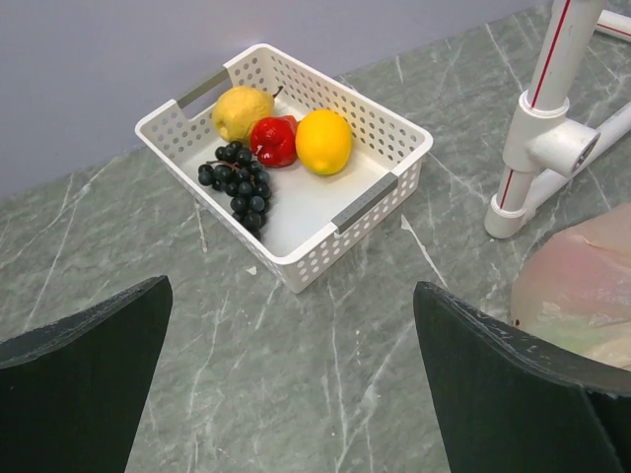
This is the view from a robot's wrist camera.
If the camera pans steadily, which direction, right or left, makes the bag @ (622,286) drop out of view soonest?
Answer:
left
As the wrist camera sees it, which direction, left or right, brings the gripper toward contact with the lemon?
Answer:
left
